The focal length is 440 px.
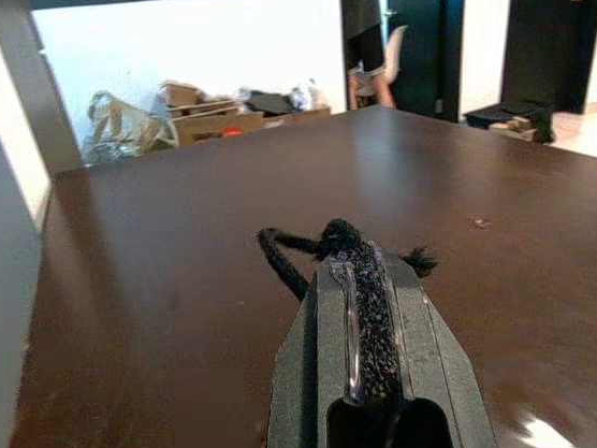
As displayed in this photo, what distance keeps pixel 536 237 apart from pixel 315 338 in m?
0.339

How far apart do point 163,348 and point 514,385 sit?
21.1 cm

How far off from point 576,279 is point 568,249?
0.046 metres

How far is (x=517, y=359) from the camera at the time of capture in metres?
0.237

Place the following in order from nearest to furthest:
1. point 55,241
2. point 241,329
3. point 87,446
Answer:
point 87,446, point 241,329, point 55,241

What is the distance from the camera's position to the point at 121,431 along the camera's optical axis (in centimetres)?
23.3

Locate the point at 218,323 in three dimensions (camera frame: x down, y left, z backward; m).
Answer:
(0.069, 0.055, -0.308)

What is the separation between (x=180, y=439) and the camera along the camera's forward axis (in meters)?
0.222

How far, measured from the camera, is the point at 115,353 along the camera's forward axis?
29.4 cm

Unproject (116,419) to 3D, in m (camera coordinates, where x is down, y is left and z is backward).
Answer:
(0.105, 0.098, -0.240)

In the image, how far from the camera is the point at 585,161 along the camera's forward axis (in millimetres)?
503

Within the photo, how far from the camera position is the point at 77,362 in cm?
29.0

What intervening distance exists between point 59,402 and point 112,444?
0.056m

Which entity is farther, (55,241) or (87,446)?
(55,241)

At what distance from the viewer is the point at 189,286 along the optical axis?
361mm

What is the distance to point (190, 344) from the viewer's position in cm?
29.2

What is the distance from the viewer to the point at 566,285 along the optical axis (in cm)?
29.3

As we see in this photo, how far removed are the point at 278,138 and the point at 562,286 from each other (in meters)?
0.614

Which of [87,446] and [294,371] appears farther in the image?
[87,446]

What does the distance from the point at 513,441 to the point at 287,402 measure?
0.170 m

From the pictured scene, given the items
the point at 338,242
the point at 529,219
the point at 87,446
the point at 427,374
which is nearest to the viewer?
the point at 427,374

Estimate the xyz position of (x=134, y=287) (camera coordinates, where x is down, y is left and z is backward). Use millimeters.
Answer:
(53, 137, -372)

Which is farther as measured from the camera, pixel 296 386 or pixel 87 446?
pixel 87 446
